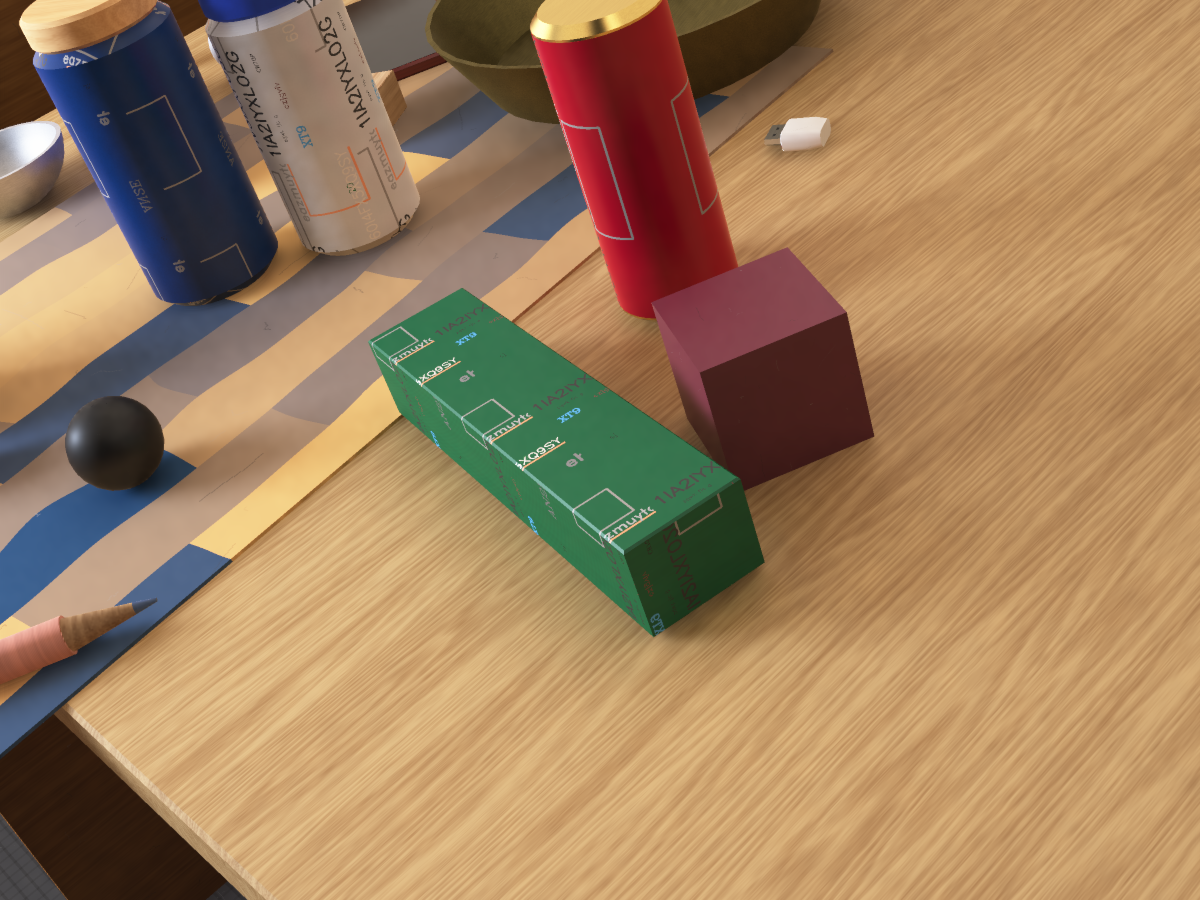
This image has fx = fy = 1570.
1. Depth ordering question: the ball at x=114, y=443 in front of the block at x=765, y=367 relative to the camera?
no
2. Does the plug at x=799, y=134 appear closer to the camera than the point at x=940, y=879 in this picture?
no
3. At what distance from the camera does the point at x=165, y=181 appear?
737 mm
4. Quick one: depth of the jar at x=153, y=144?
726 mm
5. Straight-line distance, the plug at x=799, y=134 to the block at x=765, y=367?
240 mm
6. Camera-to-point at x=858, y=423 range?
549 mm
